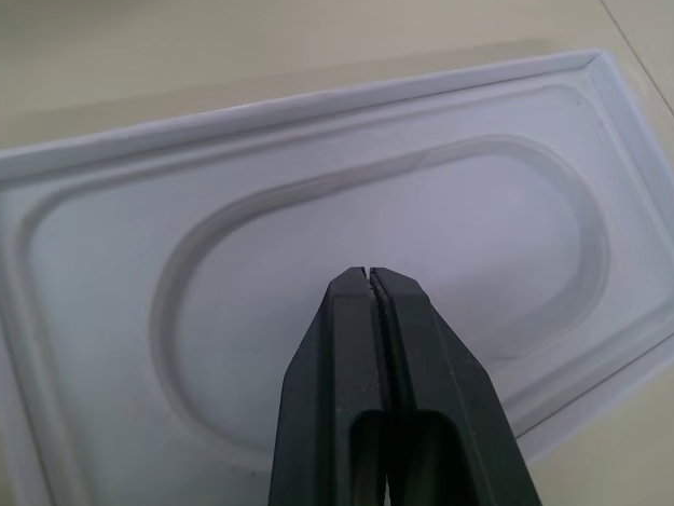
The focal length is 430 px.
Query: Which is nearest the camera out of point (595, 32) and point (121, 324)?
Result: point (121, 324)
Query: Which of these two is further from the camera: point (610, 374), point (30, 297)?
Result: point (610, 374)
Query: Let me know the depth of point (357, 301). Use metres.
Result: 0.076 m
